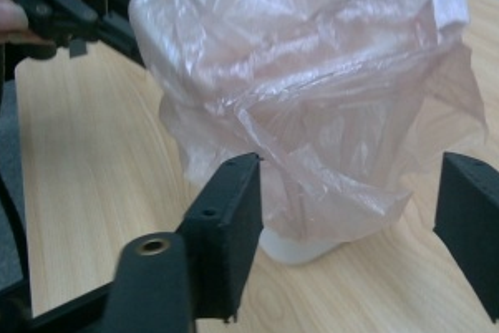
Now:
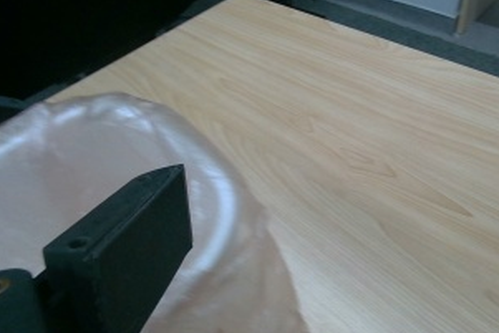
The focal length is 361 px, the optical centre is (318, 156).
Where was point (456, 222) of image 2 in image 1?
out of view
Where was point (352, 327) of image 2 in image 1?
hidden
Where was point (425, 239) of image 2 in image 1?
out of view
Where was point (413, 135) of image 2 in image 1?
out of view
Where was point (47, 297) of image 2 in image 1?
on the gripper
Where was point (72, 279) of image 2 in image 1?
on the gripper
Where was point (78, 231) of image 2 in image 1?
on the gripper
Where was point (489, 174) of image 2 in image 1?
out of view
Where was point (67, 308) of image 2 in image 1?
on the gripper
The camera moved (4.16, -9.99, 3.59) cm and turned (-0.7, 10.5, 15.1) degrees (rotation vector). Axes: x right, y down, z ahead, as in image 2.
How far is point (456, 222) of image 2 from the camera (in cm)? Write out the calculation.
Match in image 1: out of view, so can't triangulate
Depth by eye: about 29.2 cm
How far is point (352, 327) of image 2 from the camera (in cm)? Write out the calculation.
Match in image 1: hidden, so can't triangulate
Depth by eye: about 24.7 cm
